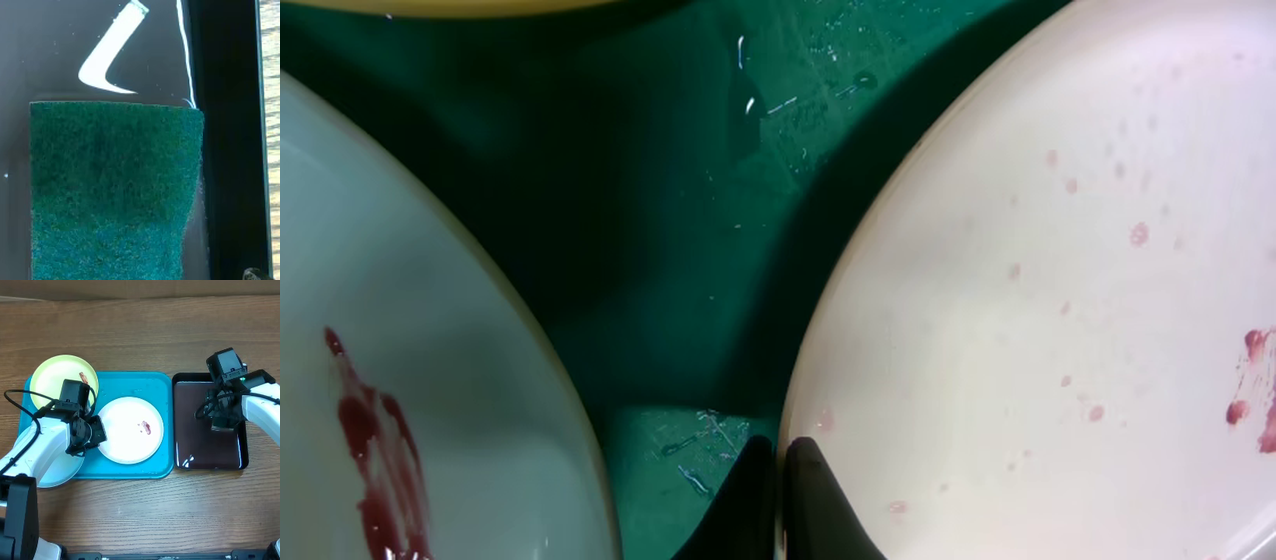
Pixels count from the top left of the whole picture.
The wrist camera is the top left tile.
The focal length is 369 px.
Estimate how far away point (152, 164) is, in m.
0.12
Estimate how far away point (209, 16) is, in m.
0.14
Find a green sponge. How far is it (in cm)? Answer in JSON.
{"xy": [115, 232], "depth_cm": 12.0}
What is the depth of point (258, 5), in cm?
14.1
